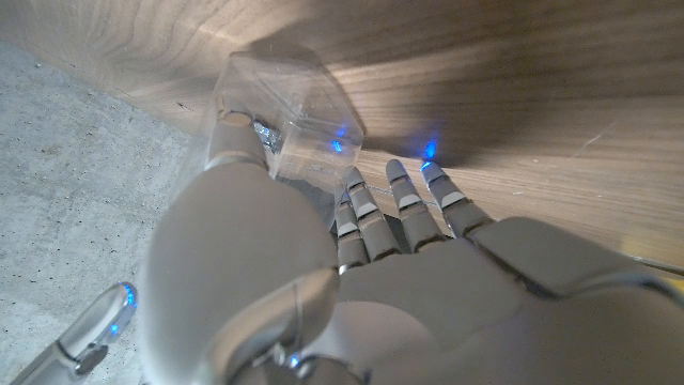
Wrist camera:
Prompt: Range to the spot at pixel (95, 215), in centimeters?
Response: 69.4 centimeters

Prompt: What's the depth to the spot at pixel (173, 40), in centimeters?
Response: 17.2 centimeters

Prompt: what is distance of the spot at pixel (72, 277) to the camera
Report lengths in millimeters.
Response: 695 millimeters

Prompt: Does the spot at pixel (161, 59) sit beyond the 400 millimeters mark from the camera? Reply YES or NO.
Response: NO

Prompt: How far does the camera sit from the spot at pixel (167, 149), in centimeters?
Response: 75.8 centimeters

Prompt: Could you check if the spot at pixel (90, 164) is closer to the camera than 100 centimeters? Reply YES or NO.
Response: YES

